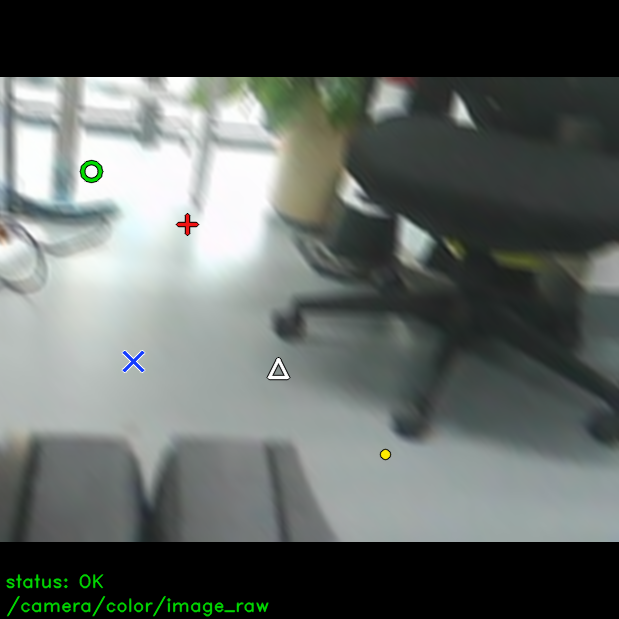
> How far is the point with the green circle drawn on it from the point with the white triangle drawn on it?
Approximately 1.12 metres
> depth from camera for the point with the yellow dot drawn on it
Approximately 1.94 metres
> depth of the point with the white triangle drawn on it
Approximately 2.15 metres
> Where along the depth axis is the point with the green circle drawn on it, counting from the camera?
Approximately 3.02 metres
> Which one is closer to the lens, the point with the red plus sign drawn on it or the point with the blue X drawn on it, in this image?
The point with the blue X drawn on it
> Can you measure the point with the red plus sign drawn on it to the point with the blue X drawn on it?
Approximately 0.76 metres
